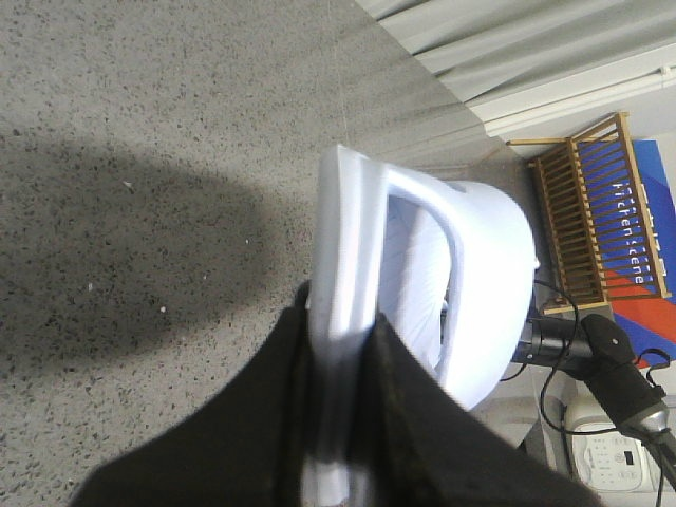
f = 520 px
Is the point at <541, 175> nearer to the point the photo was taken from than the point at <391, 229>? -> nope
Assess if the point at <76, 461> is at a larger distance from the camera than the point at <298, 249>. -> nope
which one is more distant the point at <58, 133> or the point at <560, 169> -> point at <560, 169>
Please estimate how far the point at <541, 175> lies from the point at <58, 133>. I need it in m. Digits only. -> 1.488
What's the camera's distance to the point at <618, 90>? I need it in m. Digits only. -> 1.046
